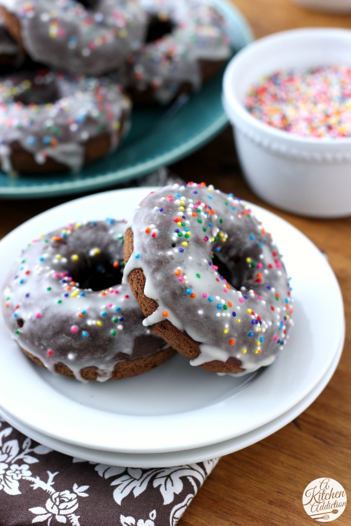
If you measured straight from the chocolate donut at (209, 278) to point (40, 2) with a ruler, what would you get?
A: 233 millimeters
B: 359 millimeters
A
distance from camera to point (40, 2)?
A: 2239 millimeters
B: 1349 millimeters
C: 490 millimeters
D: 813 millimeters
C
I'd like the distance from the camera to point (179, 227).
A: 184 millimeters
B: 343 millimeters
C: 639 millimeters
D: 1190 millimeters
B
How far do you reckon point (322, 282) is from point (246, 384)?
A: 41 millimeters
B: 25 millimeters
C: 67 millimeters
C
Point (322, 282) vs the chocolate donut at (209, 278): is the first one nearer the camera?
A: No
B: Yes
A
